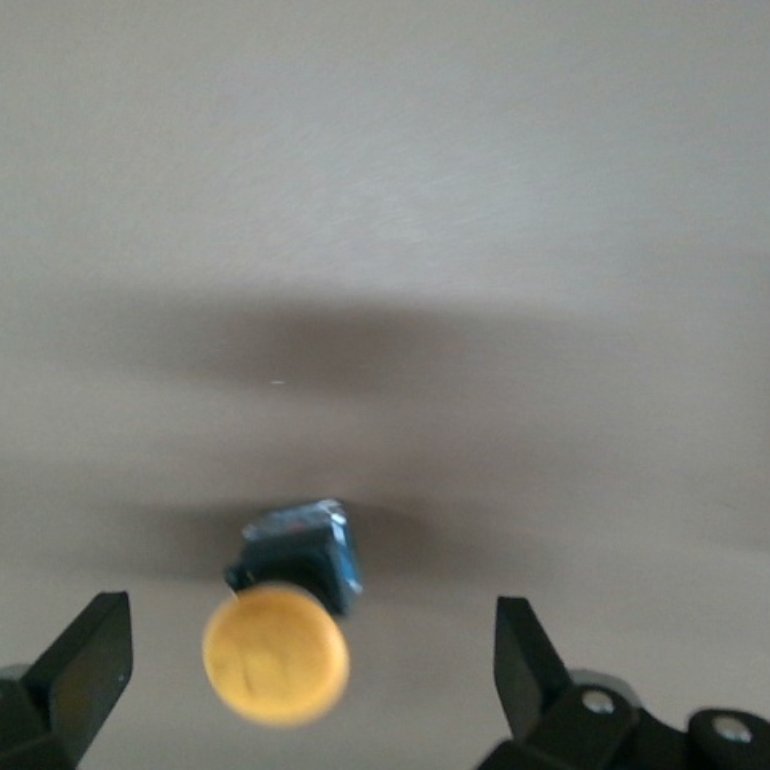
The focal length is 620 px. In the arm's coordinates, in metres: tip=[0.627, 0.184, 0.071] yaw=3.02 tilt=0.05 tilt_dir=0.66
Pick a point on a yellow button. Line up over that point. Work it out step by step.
Yellow button: pixel (276, 653)
Spot straight below the gripper: (319, 610)
Gap right in the picture ~ -0.012 m
Gap up in the picture ~ -0.010 m
Picture right, in the arm's axes = (cos(yaw), sin(yaw)) = (cos(3.02), sin(3.02)) = (-0.993, 0.121)
Picture up, in the arm's axes = (-sin(yaw), cos(yaw)) = (-0.121, -0.993)
Move = gap right * picture right + gap up * picture up = -0.012 * (-0.993, 0.121) + (-0.010) * (-0.121, -0.993) = (0.013, 0.008) m
New position = tip + move = (0.627, 0.184) + (0.013, 0.008) = (0.640, 0.192) m
Distance to move = sqrt(0.013**2 + 0.008**2) = 0.015 m
Lined up before the move (within 0.02 m)? 0.015 < 0.02, so yes
